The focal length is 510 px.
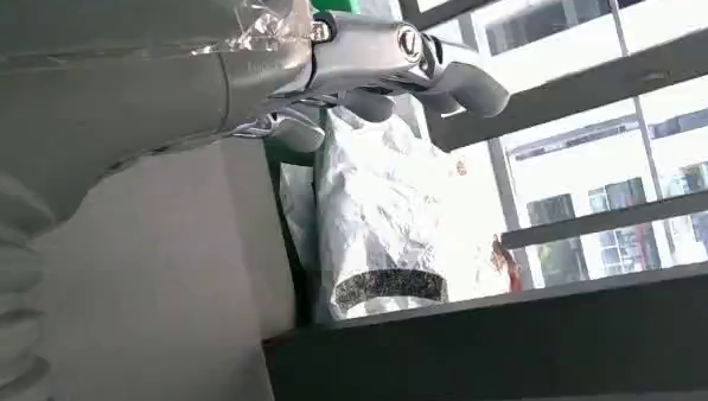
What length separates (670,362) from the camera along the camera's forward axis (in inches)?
7.48

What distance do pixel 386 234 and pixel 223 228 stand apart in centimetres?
11.8

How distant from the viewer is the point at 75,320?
8.48 inches

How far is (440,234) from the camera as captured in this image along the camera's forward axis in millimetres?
403

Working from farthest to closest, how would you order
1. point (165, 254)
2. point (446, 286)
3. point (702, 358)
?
point (446, 286), point (165, 254), point (702, 358)

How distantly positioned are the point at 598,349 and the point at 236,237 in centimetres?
21.2

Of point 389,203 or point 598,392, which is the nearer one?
point 598,392

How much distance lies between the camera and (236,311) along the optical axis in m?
0.30

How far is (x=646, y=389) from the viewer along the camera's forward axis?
19.4 centimetres

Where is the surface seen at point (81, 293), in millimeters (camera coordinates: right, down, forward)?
(-115, 40, 222)

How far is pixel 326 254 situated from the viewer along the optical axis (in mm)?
357

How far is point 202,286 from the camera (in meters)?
0.28

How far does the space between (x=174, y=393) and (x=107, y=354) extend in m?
0.04

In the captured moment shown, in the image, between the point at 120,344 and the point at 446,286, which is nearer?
the point at 120,344

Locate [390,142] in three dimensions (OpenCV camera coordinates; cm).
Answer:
(3.2, -4.9, 44.2)

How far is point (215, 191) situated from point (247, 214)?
2.9 centimetres

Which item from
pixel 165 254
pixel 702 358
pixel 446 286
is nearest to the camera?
pixel 702 358

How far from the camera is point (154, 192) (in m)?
0.27

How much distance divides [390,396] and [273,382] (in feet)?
0.27

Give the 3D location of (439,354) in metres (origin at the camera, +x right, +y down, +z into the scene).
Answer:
(0.042, 0.076, 0.246)

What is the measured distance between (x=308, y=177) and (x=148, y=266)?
167 millimetres

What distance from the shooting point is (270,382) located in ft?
1.00

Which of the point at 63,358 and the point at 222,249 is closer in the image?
the point at 63,358
